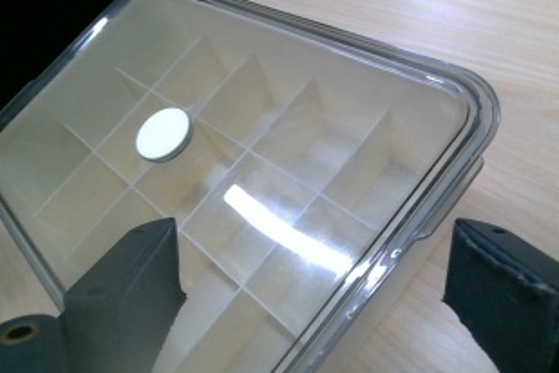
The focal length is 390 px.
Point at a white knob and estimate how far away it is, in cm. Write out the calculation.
Position in the image: (161, 134)
Edges: (146, 157), (182, 110)
Apparent span = sqrt((182 - 146)**2 + (157 - 110)**2) = 59 px
True span ~ 3.4 cm
Depth = focal length * true span / apparent span = 390 * 3.4 / 59 = 22.5 cm
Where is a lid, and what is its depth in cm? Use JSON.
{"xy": [456, 100], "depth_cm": 17.5}
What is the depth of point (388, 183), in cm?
24.7
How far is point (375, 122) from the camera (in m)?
0.218
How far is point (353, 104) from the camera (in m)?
0.237
